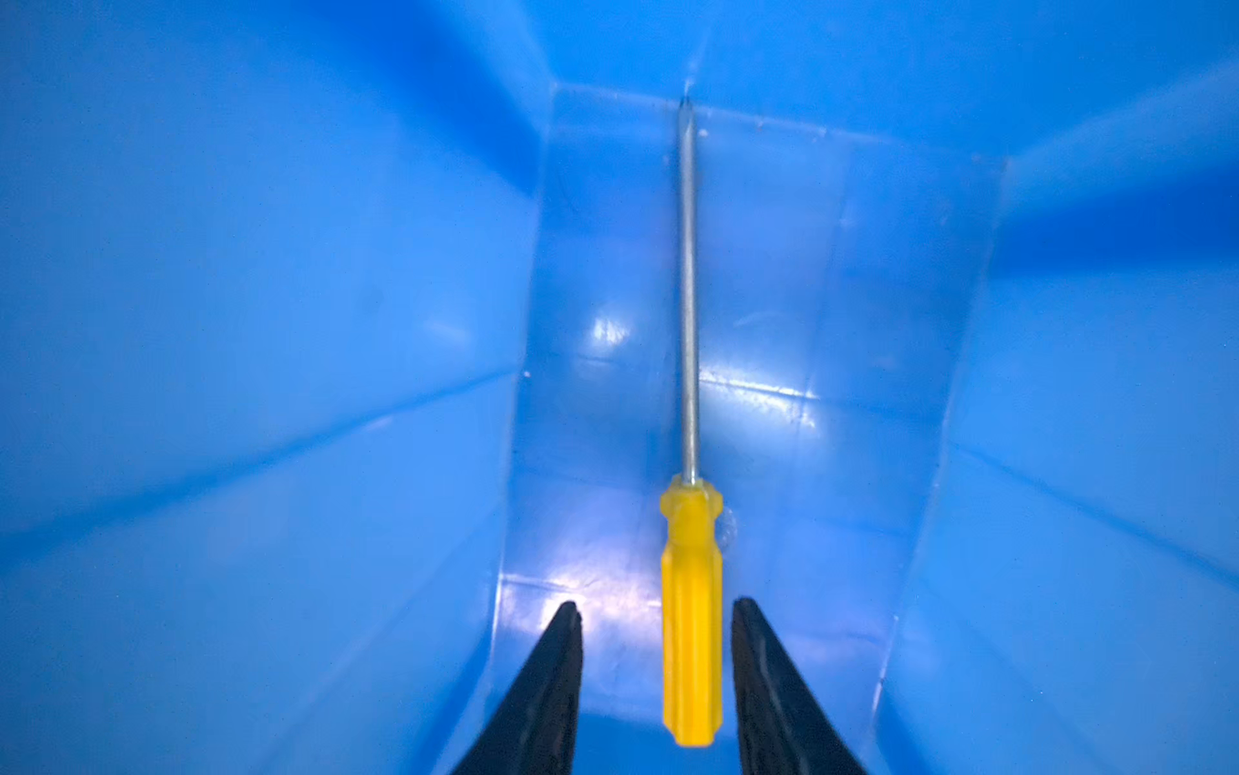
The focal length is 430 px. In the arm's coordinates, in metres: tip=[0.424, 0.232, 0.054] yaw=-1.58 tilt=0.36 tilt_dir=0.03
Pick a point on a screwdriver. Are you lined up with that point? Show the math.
Screwdriver: pixel (692, 618)
Going straight down, the gripper lands at: (636, 535)
Offset right in the picture ≈ 0.015 m
Offset up in the picture ≈ -0.009 m
Picture right, in the arm's axes = (cos(yaw), sin(yaw)) = (cos(-1.58), sin(-1.58)) = (-0.009, -1.000)
Picture up, in the arm's axes = (-sin(yaw), cos(yaw)) = (1.000, -0.009)
Move = offset right * picture right + offset up * picture up = 0.015 * (-0.009, -1.000) + (-0.009) * (1.000, -0.009) = (-0.009, -0.015) m
Target = tip + move = (0.424, 0.232) + (-0.009, -0.015) = (0.415, 0.217) m
Length of the move = sqrt((-0.009)^2 + (-0.015)^2) = 0.017 m
Lined up (within 0.02 m)? 0.017 < 0.02, so yes
